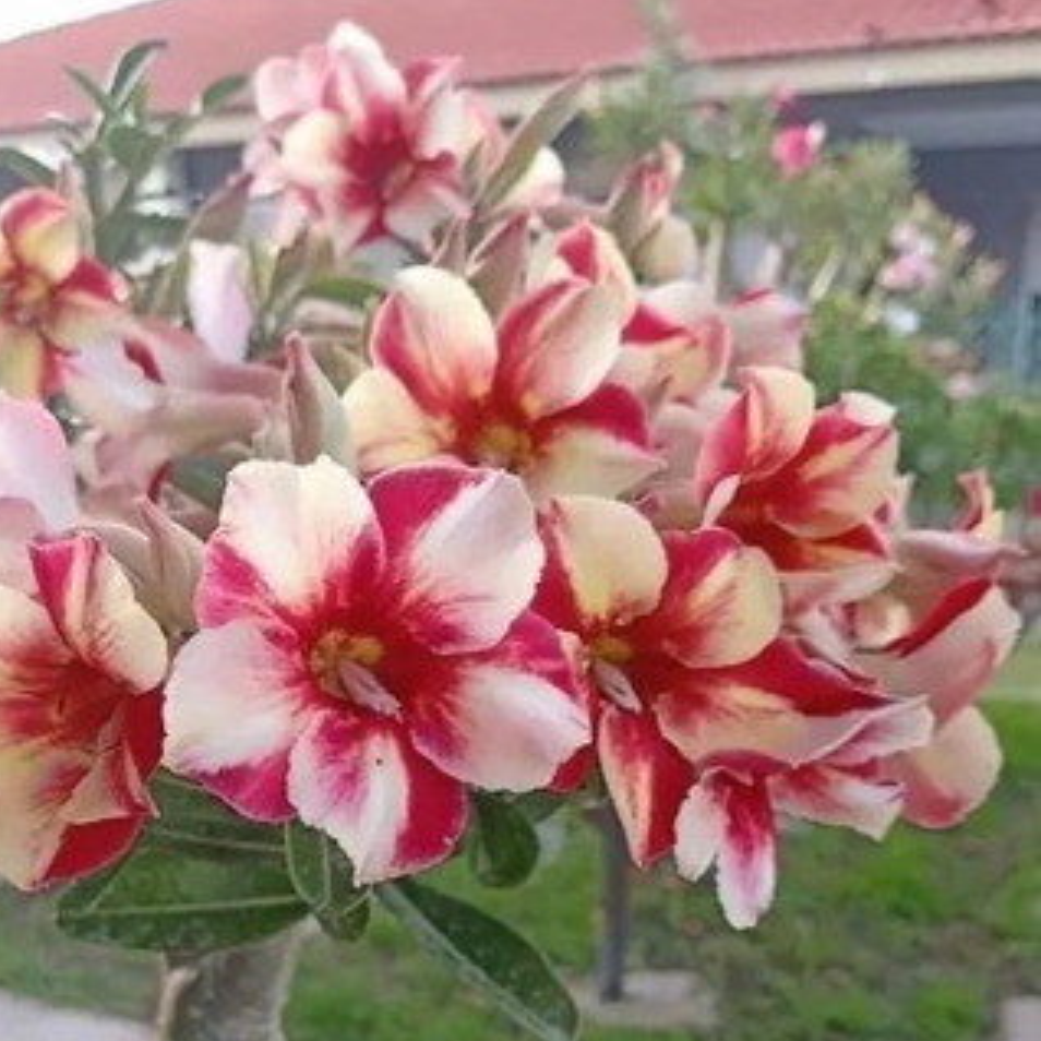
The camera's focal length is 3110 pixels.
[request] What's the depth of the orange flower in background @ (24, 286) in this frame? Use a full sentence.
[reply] The orange flower in background @ (24, 286) lies at roughly 62.2 cm from the camera.
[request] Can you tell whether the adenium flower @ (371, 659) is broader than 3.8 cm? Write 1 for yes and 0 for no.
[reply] 1
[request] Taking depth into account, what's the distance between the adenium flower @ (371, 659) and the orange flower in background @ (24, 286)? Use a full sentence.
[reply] A string stretched from the adenium flower @ (371, 659) to the orange flower in background @ (24, 286) would measure 17.3 cm.
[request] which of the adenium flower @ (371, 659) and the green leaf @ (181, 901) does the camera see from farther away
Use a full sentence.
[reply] Seen from the camera, of the adenium flower @ (371, 659) and the green leaf @ (181, 901) the further one is the green leaf.
